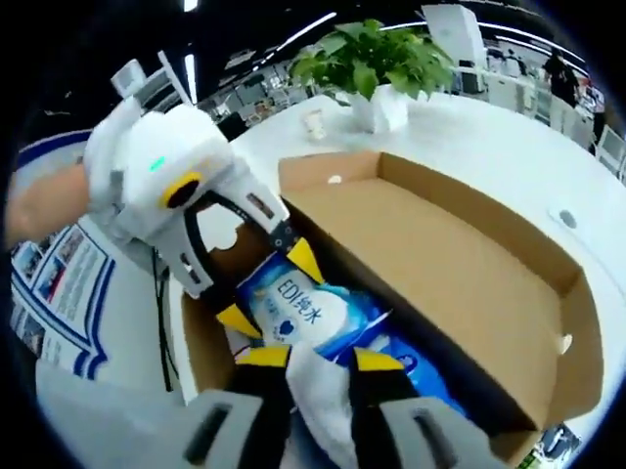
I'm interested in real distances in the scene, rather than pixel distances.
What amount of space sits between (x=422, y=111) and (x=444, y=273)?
0.63 m

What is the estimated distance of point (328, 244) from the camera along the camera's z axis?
0.16 meters

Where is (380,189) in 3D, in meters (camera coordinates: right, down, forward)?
(0.073, -0.078, 0.243)

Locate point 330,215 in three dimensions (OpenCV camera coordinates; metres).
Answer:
(0.006, -0.030, 0.173)

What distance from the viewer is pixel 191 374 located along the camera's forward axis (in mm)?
213

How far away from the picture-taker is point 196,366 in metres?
0.12

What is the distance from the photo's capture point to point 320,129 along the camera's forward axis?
512mm

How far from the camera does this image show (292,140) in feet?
2.05

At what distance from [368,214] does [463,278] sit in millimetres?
99

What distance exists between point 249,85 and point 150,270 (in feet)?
18.61

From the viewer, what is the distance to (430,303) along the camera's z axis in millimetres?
98

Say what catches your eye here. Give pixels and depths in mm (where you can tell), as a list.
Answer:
- paper cup [315,122]: 494 mm
- box lid [440,254]: 135 mm
- white table [510,156]
- potted plant [377,68]

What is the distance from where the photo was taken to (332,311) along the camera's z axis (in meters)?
0.15

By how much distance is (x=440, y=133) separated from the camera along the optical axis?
366 millimetres

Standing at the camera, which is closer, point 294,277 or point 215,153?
point 215,153

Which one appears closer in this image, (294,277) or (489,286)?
(489,286)

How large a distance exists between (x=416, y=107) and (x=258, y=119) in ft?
16.56

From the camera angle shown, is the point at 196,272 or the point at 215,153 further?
the point at 196,272
